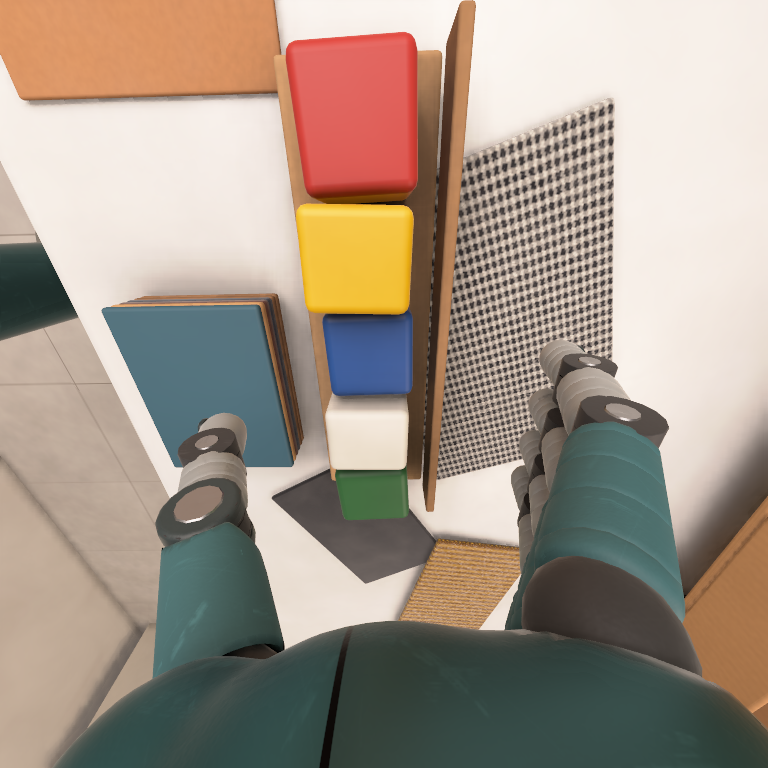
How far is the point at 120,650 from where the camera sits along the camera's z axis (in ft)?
6.043

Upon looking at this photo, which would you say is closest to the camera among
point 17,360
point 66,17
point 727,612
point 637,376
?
point 66,17

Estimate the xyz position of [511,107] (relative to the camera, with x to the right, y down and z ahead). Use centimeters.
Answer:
(8.7, -19.0, 20.5)

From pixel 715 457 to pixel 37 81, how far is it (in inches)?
27.34

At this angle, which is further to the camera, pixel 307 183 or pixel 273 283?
pixel 273 283

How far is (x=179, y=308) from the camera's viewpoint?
0.222 m

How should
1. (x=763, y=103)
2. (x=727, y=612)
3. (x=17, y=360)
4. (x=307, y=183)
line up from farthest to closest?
1. (x=17, y=360)
2. (x=727, y=612)
3. (x=763, y=103)
4. (x=307, y=183)

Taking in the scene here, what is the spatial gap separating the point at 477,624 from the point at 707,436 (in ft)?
1.468

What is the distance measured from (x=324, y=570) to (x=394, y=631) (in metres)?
0.500

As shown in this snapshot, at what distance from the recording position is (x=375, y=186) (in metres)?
0.154

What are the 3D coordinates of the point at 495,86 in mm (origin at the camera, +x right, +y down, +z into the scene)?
(75, -199, 200)

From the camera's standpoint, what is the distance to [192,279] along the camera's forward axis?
0.258m

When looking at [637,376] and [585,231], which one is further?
[637,376]

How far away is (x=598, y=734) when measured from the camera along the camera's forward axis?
24 millimetres

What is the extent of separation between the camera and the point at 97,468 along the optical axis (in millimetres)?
1319

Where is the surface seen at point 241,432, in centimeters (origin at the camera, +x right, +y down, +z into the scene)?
(-6.4, 2.2, 13.5)

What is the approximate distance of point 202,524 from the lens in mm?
84

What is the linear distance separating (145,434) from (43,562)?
1.939 meters

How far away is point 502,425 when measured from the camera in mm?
321

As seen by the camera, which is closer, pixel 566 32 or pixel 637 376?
pixel 566 32

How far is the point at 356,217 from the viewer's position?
14.7 centimetres

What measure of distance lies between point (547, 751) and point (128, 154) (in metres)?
0.340

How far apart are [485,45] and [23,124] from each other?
320 millimetres
